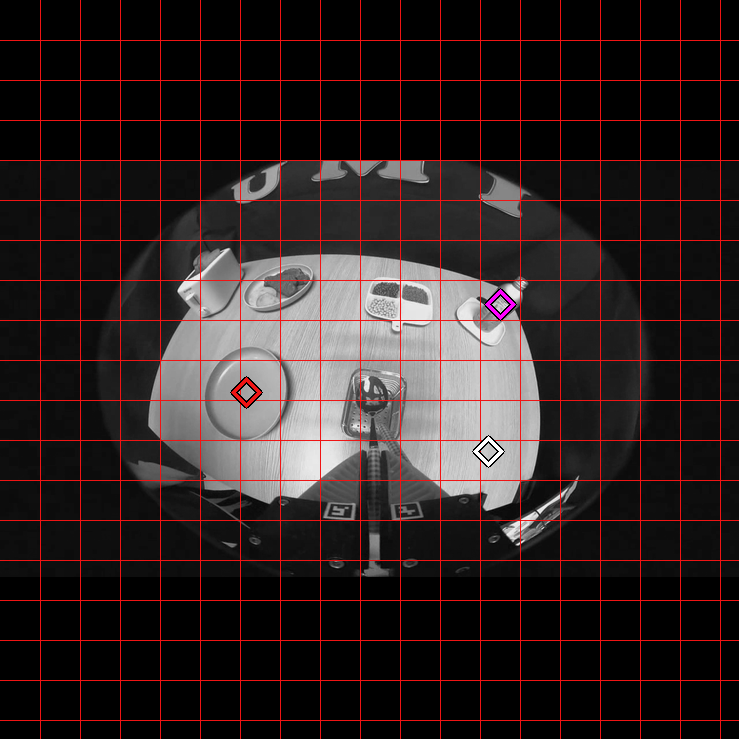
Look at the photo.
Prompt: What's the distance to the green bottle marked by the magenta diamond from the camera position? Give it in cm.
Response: 29.8

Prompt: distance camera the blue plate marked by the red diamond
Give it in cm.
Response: 31.5

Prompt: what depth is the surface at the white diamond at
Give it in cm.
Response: 30.6

